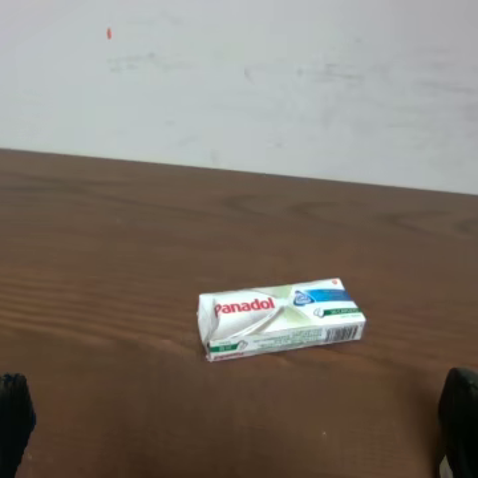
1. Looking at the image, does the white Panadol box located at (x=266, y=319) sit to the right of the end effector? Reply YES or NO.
YES
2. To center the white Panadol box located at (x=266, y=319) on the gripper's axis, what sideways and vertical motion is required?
right 29 millimetres, then down 120 millimetres
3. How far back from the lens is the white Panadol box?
around 318 millimetres
